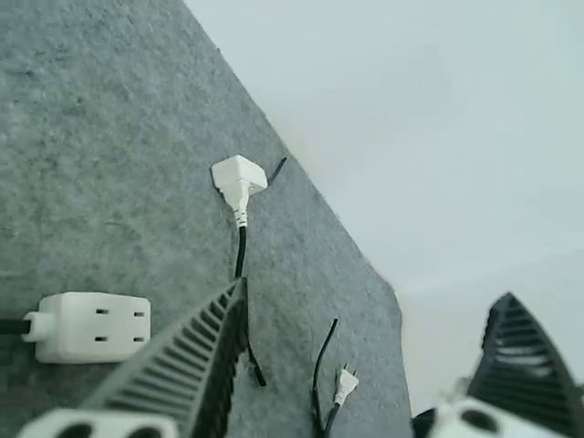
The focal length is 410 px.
The camera is separated from the surface at x=474, y=162 by 53.8 cm.
The socket block at x=92, y=327 lies at roughly 17.8 cm from the camera.
The surface at x=474, y=162 and the surface at x=323, y=44 sit about 25.9 cm from each other.
The estimated depth of the surface at x=529, y=192 from the camera is 57.6 cm.
Straight-line distance, the socket block at x=92, y=327 to the surface at x=99, y=52: 18.1 cm.
From the look of it, the surface at x=349, y=369 is 49.1 cm from the camera.
Looking through the camera, the surface at x=99, y=52 is about 26.5 cm away.
